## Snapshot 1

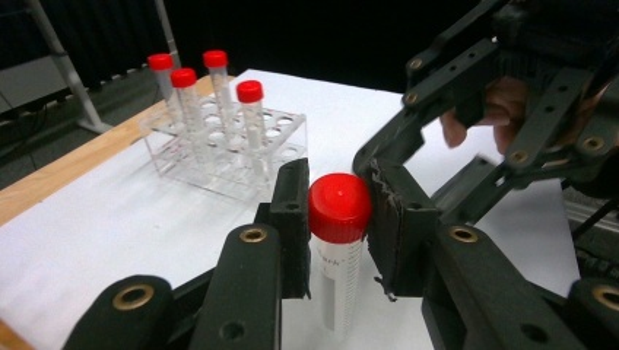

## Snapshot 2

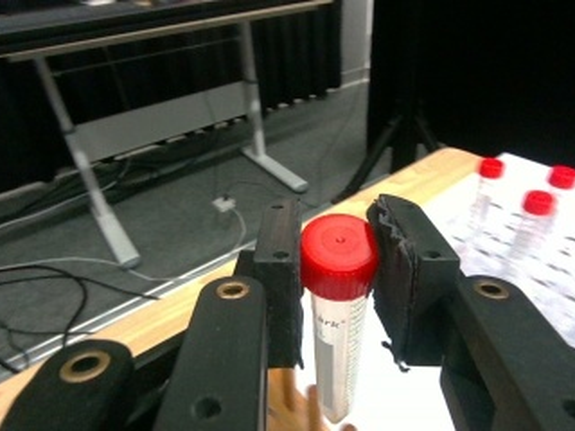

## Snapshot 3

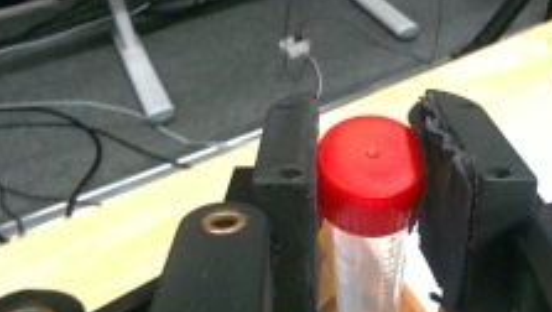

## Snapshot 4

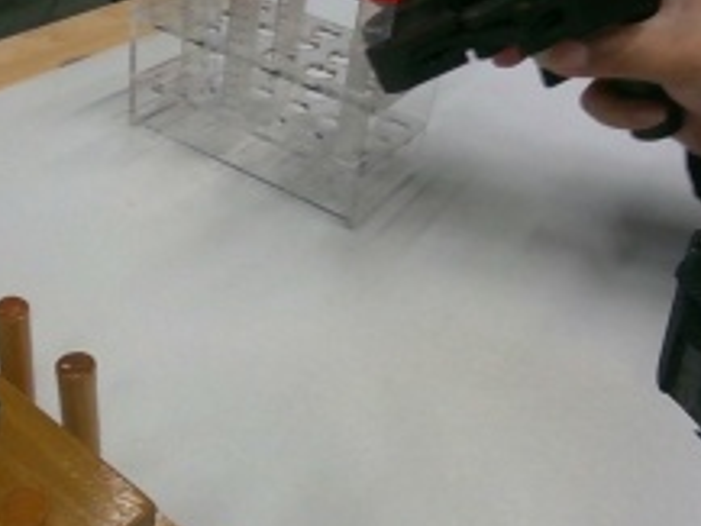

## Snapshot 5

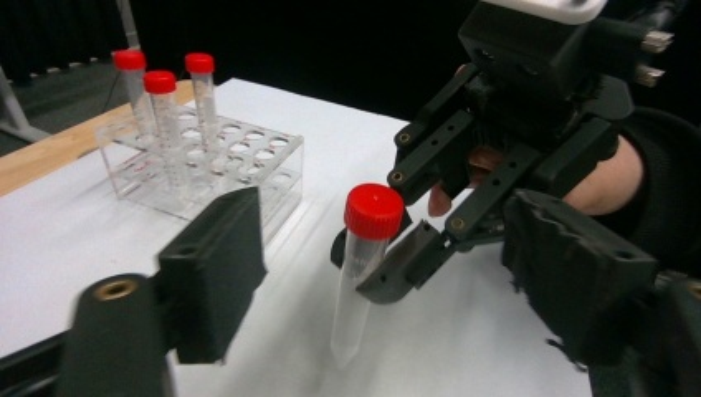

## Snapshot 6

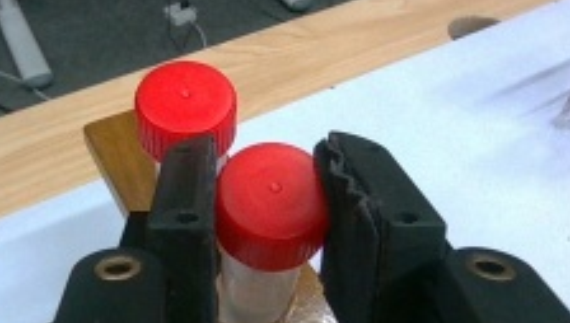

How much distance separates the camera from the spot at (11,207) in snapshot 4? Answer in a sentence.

The estimated depth of the spot at (11,207) in snapshot 4 from the camera is 32.8 cm.

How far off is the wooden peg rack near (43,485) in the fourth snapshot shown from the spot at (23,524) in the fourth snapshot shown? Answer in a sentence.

The actual distance between the spot at (23,524) in the fourth snapshot shown and the wooden peg rack near (43,485) in the fourth snapshot shown is close to 0.9 cm.

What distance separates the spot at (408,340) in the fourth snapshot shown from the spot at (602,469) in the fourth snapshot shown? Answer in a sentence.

The actual distance between the spot at (408,340) in the fourth snapshot shown and the spot at (602,469) in the fourth snapshot shown is close to 8.8 cm.

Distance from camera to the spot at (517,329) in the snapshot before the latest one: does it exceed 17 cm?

Yes.

